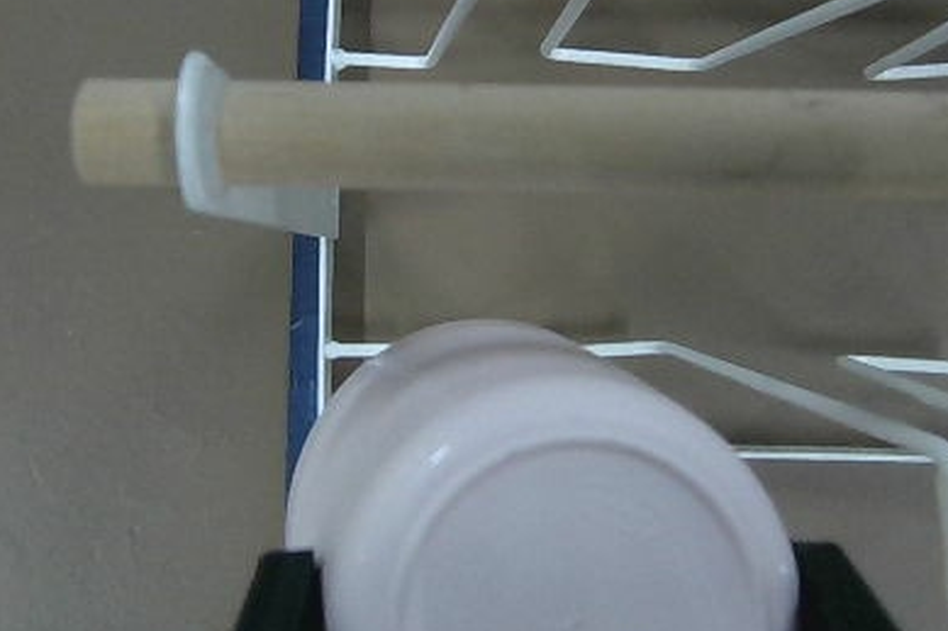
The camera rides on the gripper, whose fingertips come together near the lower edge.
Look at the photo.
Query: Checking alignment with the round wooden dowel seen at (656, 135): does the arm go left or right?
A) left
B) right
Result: B
